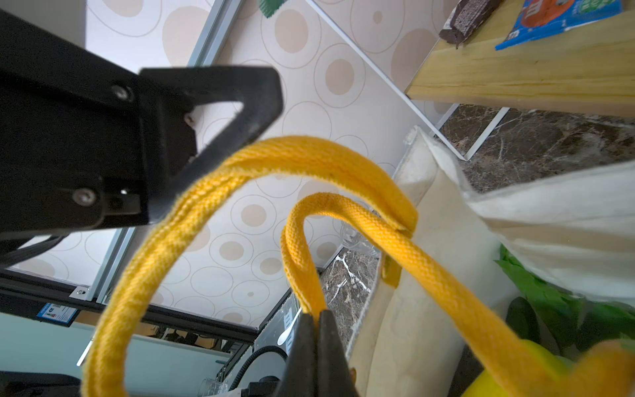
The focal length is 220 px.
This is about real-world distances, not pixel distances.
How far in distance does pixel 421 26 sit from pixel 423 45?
29 mm

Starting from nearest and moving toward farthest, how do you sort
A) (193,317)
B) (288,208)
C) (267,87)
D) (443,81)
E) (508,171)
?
(267,87), (443,81), (508,171), (288,208), (193,317)

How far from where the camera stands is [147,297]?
7.7cm

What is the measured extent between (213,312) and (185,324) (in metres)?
0.069

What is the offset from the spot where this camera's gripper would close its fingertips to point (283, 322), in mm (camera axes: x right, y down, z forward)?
(-91, 266, 502)

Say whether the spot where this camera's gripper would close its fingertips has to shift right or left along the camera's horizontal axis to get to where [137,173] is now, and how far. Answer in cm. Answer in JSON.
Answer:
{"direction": "left", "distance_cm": 8.4}

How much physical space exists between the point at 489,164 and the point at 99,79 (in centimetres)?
42.7

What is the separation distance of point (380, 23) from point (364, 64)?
0.220 feet

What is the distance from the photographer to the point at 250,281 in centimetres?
61.0

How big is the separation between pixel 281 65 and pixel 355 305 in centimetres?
44.3

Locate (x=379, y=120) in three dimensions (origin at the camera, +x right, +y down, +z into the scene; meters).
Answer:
(0.136, -0.157, 0.484)

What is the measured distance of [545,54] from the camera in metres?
0.169

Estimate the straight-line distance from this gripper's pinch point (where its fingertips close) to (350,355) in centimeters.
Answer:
7.5

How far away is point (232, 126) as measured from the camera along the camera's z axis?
82 mm

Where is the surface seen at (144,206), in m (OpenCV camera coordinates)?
(-0.084, 0.004, 0.107)

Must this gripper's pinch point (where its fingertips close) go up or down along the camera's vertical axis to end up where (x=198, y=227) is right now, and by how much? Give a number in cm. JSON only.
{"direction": "up", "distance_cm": 4.0}

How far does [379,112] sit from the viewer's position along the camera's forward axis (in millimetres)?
476

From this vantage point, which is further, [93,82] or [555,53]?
[555,53]

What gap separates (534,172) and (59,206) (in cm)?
42.3

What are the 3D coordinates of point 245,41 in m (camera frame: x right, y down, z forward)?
(-0.122, -0.248, 0.377)

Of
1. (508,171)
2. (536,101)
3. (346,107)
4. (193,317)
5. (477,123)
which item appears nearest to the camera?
(536,101)

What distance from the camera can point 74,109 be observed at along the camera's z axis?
8.6cm

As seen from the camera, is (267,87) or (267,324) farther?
(267,324)

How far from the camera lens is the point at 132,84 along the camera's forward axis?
0.102 meters

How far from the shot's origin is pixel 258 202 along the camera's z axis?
51.2cm

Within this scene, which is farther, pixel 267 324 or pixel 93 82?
pixel 267 324

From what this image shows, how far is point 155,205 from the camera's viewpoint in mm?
104
